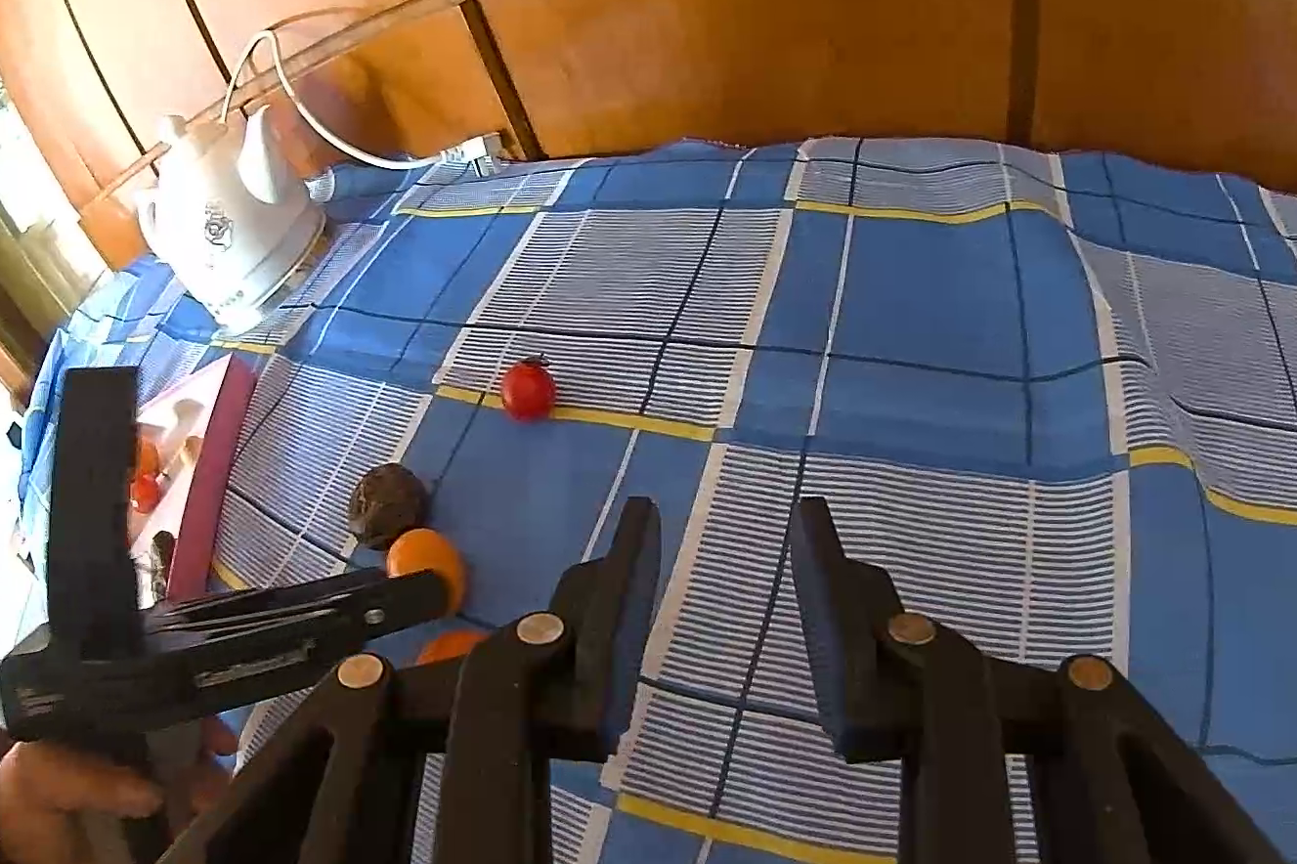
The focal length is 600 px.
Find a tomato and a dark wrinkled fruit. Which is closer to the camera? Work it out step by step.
Tomato: pixel (528, 388), depth ≈ 27.6 cm
Dark wrinkled fruit: pixel (386, 507), depth ≈ 24.1 cm
Depths: 24.1 < 27.6
Closer: dark wrinkled fruit
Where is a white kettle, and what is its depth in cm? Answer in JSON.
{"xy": [229, 216], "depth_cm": 35.6}
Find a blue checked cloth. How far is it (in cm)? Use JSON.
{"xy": [1201, 432], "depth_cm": 20.8}
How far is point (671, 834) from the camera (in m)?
0.155
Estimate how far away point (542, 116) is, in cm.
45.1
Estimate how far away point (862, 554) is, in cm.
21.4
